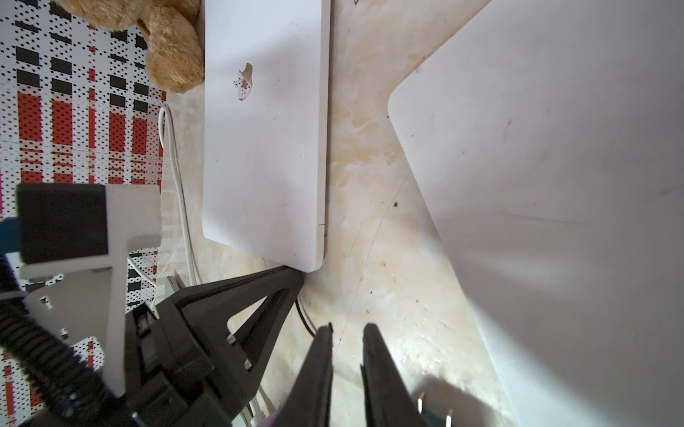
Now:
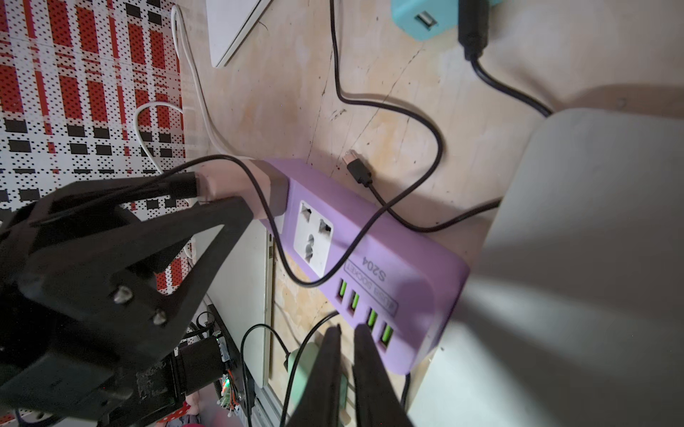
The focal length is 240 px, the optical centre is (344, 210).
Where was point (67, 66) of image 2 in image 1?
[33, 161]
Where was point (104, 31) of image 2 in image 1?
[81, 122]
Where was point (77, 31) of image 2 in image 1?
[50, 124]
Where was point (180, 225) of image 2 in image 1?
moved
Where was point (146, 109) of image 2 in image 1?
hidden
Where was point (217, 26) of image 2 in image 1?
[214, 213]
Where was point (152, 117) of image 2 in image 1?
hidden
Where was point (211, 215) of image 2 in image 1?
moved
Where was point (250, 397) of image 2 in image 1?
out of view
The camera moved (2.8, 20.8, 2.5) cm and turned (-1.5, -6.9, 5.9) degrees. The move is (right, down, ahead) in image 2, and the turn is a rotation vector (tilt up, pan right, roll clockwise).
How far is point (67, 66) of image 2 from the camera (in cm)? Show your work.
In image 1: (33, 161)
Lens distortion: small, but non-square pixels can throw off triangulation
Depth by eye ≈ 43.7 cm
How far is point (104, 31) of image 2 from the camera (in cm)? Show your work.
In image 1: (81, 122)
Lens distortion: small, but non-square pixels can throw off triangulation
Depth by eye ≈ 45.9 cm
